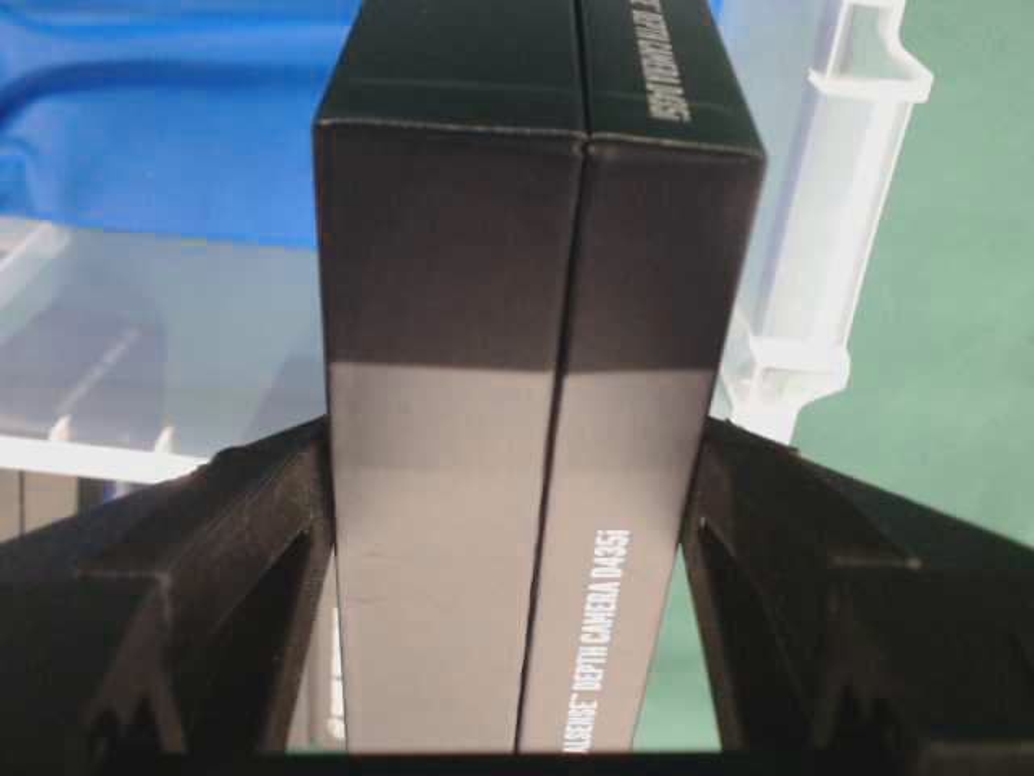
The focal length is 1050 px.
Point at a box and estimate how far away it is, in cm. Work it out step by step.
Position in the image: (532, 404)
Opposite edges: (327, 376), (714, 376)
Size in pixels = 714 - 327 = 387 px
True size ~ 4.8 cm
Distance from the camera = focal length * true size / size in pixels = 1050 * 4.8 / 387 = 13.0 cm
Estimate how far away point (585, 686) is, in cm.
16.4
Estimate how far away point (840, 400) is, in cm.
47.6
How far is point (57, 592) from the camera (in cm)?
8.8
